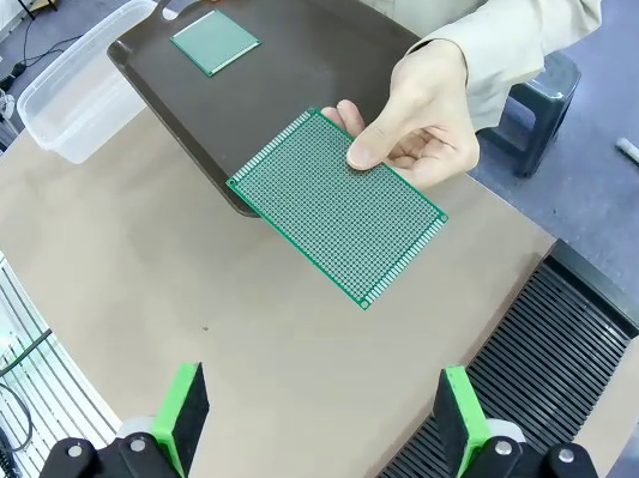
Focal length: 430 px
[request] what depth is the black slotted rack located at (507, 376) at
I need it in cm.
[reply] 48.5 centimeters.
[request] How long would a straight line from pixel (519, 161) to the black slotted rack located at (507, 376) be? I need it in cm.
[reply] 123.2 centimeters.
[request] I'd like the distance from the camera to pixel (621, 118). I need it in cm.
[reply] 160.8 centimeters.
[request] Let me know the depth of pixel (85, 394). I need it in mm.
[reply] 673 millimeters.
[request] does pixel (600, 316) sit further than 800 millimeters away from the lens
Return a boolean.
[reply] False
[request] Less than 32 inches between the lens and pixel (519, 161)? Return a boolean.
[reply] False
